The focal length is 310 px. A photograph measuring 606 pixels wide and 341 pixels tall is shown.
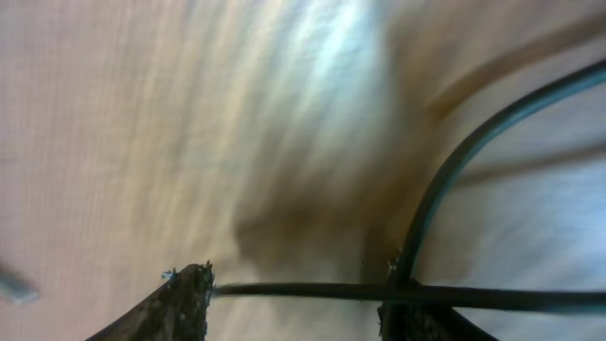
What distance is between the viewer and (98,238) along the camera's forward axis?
147mm

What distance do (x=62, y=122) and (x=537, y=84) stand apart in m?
0.165

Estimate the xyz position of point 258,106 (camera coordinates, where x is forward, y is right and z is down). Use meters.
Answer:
(0.093, -0.012, -0.019)

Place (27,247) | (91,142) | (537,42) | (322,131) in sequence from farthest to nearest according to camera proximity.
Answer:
(27,247) → (91,142) → (322,131) → (537,42)

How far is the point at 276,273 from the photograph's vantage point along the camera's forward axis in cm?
11.3

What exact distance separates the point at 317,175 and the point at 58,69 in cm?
11.1

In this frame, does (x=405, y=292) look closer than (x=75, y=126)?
Yes

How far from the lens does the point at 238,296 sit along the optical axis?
0.408 feet

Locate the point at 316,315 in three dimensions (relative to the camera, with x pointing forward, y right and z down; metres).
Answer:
(0.113, 0.006, 0.054)

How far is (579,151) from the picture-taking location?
68 mm

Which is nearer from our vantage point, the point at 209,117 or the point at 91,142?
the point at 209,117

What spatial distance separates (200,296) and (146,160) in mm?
60

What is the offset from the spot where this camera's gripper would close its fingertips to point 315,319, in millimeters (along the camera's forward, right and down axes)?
(19, 6, 21)

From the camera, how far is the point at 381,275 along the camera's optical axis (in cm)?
9.7

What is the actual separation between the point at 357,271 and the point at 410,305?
0.086ft

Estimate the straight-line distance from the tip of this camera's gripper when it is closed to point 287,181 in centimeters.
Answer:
3.1

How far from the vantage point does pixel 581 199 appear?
71mm

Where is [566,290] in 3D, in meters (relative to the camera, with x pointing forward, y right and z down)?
(0.079, 0.069, 0.031)

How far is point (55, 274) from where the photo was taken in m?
0.175

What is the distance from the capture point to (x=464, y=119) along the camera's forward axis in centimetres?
7.4

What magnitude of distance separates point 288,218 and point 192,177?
0.128 feet

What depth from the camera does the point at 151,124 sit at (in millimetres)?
111

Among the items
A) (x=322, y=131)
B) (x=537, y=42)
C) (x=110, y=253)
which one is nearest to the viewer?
(x=537, y=42)

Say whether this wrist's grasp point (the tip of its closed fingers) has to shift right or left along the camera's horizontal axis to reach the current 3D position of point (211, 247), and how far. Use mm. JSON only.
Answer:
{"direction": "left", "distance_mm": 35}

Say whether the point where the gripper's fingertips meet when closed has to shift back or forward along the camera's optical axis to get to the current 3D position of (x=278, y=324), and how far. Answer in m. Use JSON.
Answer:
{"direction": "forward", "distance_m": 0.027}

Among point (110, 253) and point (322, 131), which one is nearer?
point (322, 131)

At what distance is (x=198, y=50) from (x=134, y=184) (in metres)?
0.064
